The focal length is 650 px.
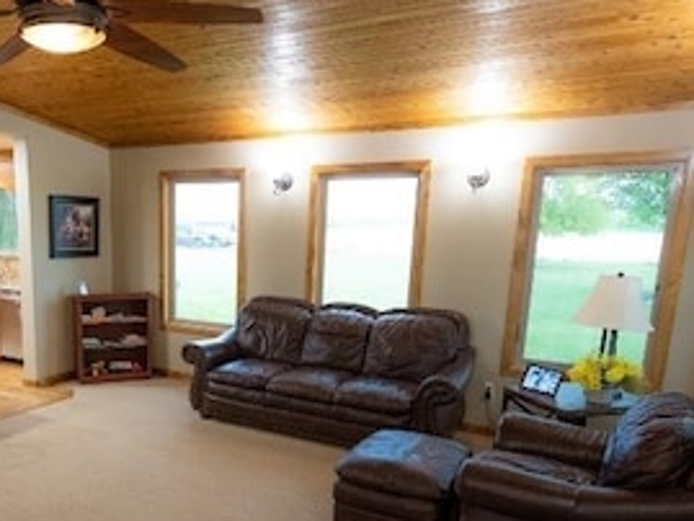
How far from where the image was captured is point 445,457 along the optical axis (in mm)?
3570

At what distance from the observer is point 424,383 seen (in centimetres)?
481

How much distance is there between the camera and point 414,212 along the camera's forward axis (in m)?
5.91

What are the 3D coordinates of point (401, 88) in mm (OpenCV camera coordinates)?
(290, -1159, 5062)

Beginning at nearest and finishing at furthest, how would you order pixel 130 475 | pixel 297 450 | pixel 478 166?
1. pixel 130 475
2. pixel 297 450
3. pixel 478 166

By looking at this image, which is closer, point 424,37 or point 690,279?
point 424,37

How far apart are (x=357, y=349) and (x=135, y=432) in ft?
6.47

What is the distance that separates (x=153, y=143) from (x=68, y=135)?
877 mm

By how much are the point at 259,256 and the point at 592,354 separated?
2.89 metres

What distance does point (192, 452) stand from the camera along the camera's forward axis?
177 inches

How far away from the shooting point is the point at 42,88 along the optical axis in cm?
517

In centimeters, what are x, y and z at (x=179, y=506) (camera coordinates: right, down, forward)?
(-98, 147, 359)

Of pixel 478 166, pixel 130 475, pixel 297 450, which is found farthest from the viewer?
pixel 478 166

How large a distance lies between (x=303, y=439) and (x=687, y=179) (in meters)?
3.09

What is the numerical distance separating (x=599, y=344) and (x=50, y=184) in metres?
4.91

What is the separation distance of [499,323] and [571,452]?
212 cm

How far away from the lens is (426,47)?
4.38 metres

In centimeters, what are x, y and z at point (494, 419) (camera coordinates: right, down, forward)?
(111, 132, 561)

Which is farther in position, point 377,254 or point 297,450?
point 377,254

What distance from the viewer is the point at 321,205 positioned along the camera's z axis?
20.2 ft

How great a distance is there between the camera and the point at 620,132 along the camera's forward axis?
5.29 meters

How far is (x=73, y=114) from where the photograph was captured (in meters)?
5.91

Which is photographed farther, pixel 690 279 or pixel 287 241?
pixel 287 241
